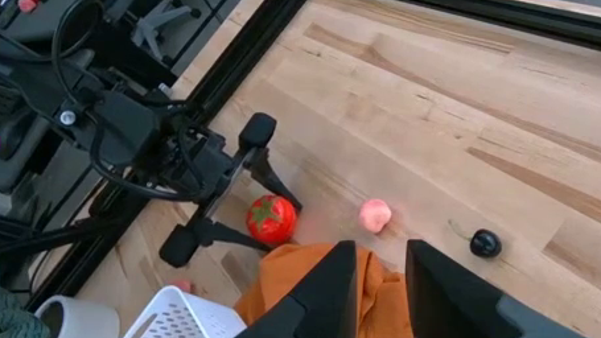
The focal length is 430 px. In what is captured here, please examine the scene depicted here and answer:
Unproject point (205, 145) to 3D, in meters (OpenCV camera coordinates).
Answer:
(-0.095, -0.023, 0.450)

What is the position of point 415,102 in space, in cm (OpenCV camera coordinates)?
(12.9, -7.4, 46.7)

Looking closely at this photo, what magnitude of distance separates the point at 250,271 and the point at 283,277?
92 millimetres

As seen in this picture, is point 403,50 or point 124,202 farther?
point 124,202

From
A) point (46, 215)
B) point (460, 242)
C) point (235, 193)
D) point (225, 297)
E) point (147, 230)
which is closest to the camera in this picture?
point (460, 242)

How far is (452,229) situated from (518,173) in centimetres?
7.6

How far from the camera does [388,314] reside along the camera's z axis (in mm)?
364

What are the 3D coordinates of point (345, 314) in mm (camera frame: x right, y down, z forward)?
(8, 26, 75)

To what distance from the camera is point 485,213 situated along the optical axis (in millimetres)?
362

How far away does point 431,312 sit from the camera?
80 mm

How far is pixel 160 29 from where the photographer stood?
10.599ft

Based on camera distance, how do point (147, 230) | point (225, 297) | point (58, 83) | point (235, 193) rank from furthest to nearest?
point (147, 230) > point (235, 193) > point (225, 297) > point (58, 83)

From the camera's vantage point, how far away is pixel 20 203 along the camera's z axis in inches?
126.27

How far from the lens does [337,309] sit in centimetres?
6.8

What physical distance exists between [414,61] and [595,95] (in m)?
0.202

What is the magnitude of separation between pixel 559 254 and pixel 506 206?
5.9cm

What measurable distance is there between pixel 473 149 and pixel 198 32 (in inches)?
108.68

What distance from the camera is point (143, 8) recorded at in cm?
335.6

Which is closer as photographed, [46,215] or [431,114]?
[431,114]

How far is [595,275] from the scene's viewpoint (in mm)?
290

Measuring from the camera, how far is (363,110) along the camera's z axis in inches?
20.08

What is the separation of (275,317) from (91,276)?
73.3 centimetres

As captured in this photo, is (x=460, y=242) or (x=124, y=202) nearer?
(x=460, y=242)
